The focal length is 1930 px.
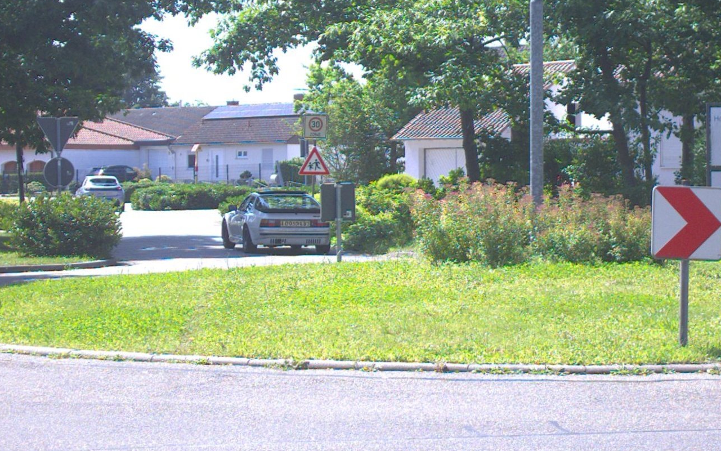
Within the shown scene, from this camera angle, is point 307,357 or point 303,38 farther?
point 303,38

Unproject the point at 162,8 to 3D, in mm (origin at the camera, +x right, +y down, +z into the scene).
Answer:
(-4140, -4526, 40390)

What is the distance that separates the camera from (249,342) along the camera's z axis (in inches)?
564

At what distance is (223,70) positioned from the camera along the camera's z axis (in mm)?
46204

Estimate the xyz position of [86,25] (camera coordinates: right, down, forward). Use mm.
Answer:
(-5860, -4253, 41352)

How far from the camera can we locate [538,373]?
42.1 ft

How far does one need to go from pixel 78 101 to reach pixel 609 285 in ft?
90.9

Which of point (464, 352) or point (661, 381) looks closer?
point (661, 381)

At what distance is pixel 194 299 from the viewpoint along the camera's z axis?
17767mm

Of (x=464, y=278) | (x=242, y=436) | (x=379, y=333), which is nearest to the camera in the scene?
(x=242, y=436)

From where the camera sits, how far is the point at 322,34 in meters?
46.5

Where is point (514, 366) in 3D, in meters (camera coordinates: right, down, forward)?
(1.04, 0.95, 13.02)

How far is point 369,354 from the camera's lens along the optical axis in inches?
528

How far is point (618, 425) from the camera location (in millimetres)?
10678

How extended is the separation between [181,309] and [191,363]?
2.94 metres

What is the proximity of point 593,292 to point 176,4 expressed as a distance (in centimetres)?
2537

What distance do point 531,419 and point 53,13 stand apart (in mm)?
31207

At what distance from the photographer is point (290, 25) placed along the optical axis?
41.9 m

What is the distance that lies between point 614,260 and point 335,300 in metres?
3.50

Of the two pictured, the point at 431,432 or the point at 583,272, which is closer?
the point at 431,432

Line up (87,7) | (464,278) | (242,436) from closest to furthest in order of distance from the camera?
1. (242,436)
2. (464,278)
3. (87,7)

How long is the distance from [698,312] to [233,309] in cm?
393

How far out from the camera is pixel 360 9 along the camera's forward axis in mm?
41762
